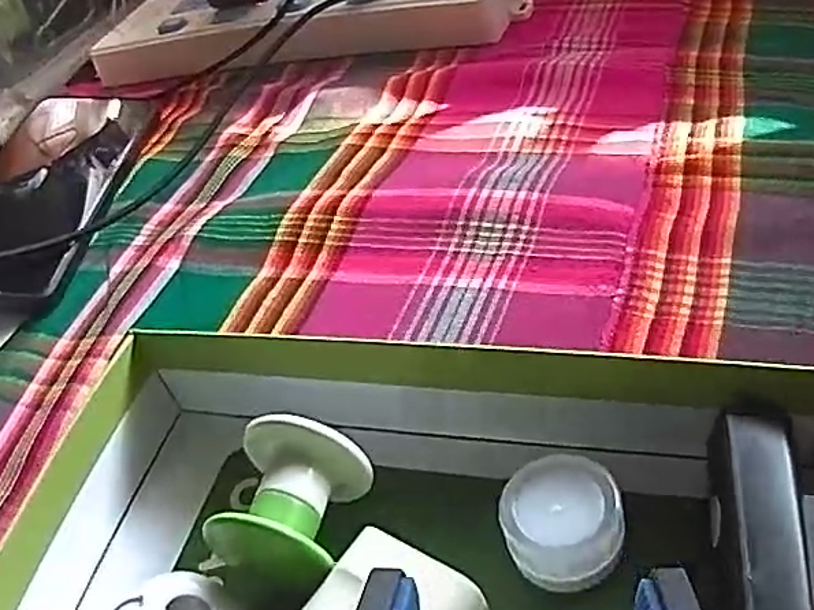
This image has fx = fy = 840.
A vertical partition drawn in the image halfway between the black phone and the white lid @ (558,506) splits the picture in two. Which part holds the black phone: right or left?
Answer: left
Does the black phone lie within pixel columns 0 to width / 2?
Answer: yes
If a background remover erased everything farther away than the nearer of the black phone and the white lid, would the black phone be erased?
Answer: yes
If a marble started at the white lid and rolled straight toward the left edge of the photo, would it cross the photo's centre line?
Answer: yes
